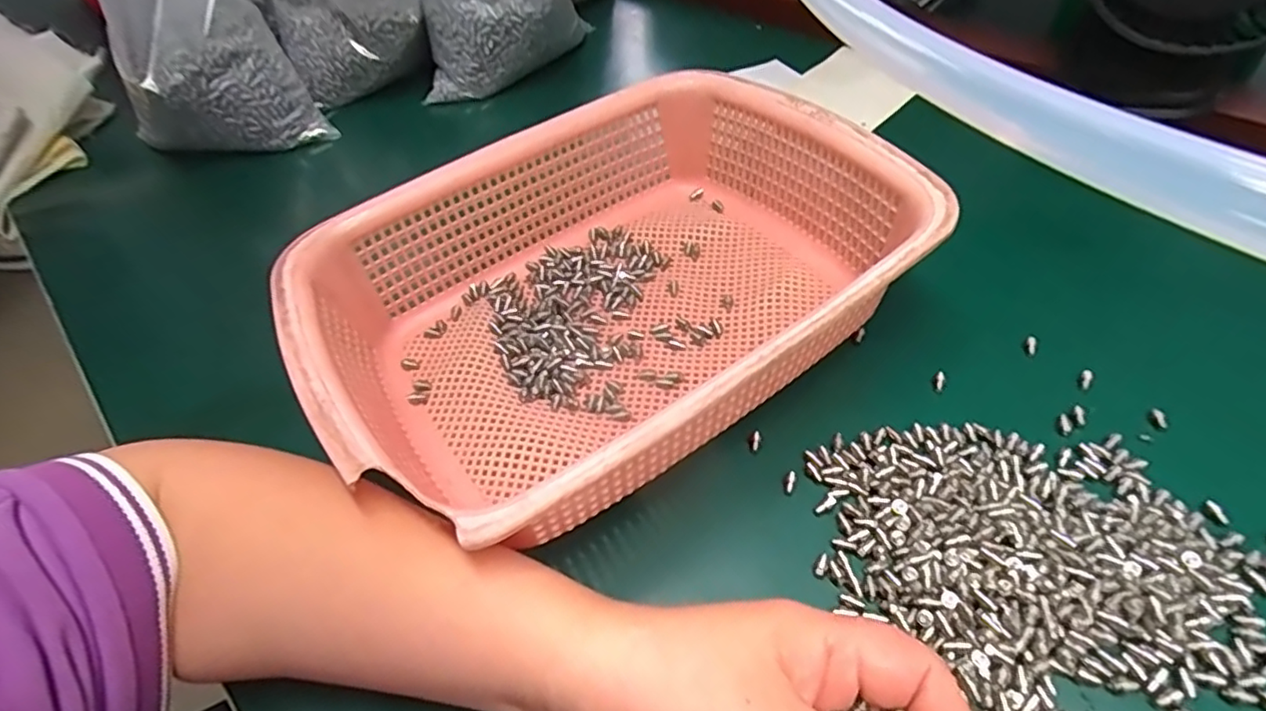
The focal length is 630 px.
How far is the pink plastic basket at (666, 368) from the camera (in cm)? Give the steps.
Endpoints: (318, 442), (902, 150)
Physical size ~ 34.1 cm
Size in pixels = sqrt((902 - 318)**2 + (442 - 150)**2) = 653 px
Distance from the camera = focal length * physical size / size in pixels = 630 * 34.1 / 653 = 32.9 cm
